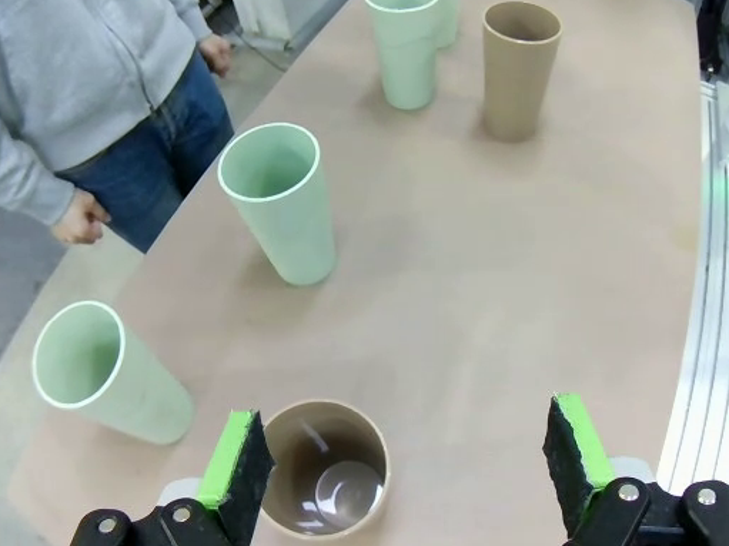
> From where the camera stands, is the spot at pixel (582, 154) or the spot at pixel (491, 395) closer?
the spot at pixel (491, 395)
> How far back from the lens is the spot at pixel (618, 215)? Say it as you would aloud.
fifty-four centimetres
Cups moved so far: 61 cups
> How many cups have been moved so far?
61 cups
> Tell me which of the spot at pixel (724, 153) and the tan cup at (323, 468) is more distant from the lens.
the spot at pixel (724, 153)
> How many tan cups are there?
There are two tan cups.
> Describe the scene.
Several light green and tan cups stand on a table with a beige surface. A person in a light grey top and blue jeans stands at the left, and two black gripper fingers with bright green parts reach in from the bottom.
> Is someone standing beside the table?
Yes, on the left.
